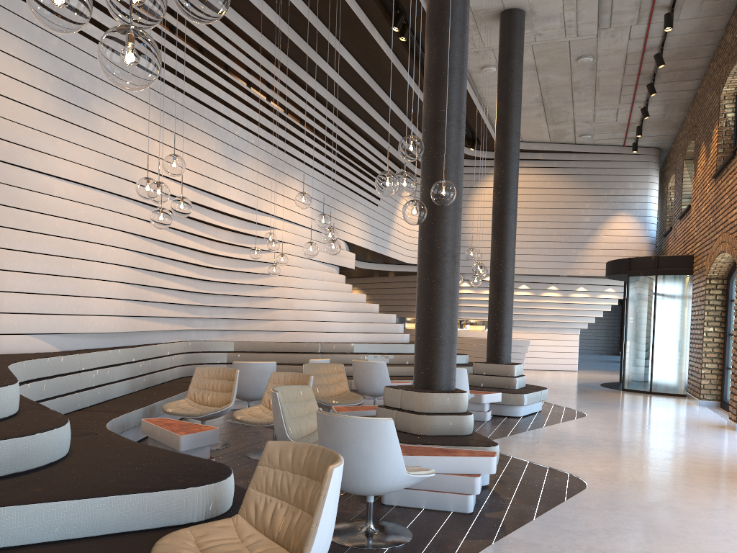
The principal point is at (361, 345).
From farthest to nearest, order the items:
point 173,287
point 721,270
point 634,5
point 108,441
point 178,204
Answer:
1. point 721,270
2. point 634,5
3. point 173,287
4. point 178,204
5. point 108,441

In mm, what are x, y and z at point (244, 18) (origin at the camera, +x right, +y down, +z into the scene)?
(-1612, -4510, 8760)

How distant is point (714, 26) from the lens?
10083 millimetres

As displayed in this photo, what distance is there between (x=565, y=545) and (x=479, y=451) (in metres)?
1.05

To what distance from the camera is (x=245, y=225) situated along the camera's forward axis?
9.29 m

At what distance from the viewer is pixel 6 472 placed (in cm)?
277

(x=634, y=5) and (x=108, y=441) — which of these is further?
(x=634, y=5)

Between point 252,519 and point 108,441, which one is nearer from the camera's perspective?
point 252,519

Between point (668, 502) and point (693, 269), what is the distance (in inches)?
355

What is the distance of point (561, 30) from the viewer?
10.1 meters

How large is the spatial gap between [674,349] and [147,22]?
12736 mm

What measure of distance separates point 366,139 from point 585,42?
480 cm

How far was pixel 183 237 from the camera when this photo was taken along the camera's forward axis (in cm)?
800

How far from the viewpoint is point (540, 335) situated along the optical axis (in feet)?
61.5

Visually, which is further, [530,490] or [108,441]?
[530,490]

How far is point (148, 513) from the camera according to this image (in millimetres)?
2663

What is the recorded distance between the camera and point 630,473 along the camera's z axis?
18.6 ft

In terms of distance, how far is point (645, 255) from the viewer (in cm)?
1694

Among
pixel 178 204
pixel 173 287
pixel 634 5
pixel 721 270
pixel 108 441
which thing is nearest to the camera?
pixel 108 441

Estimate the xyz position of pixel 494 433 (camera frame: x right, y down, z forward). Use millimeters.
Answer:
(1586, 1057, 7569)

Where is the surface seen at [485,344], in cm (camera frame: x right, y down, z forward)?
(346, -2, 1766)

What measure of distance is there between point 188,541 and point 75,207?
180 inches

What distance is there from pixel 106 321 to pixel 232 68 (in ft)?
13.9
